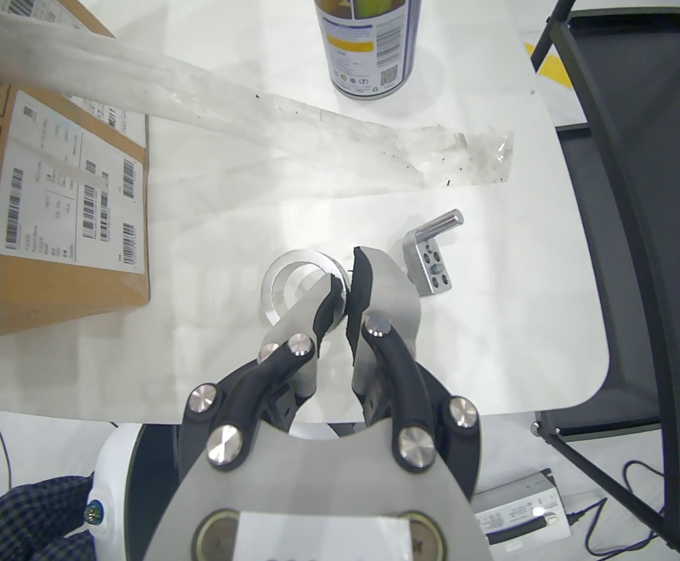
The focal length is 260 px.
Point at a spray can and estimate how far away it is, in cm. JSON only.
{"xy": [369, 37], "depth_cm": 13.9}
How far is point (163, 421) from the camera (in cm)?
19.4
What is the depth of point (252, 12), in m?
0.223
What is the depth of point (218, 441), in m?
0.056
